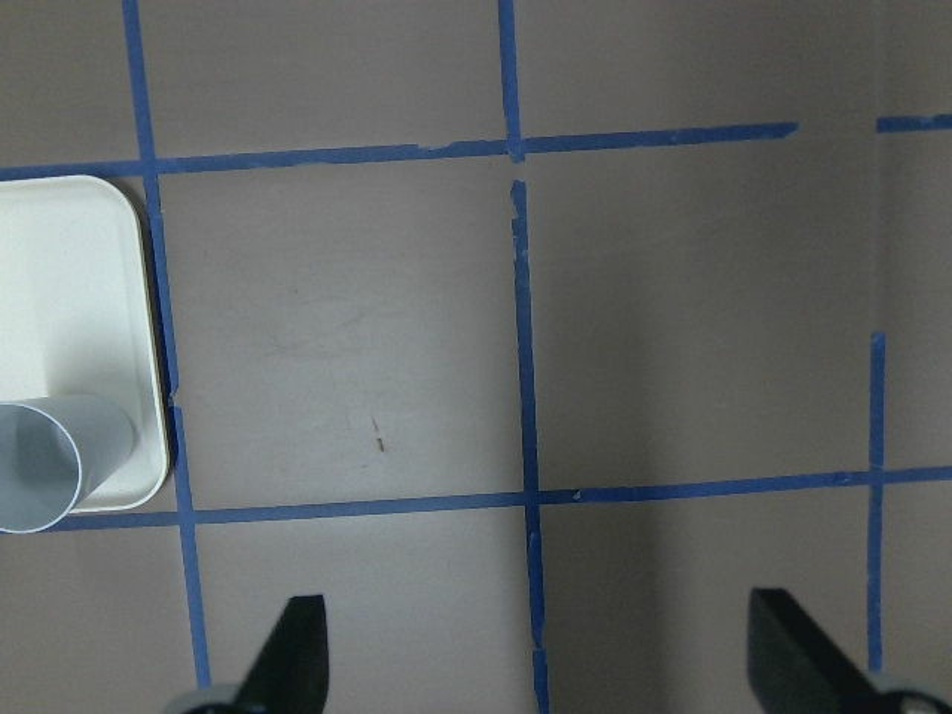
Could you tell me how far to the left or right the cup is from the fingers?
29.7cm left
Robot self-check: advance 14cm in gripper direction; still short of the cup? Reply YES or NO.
YES
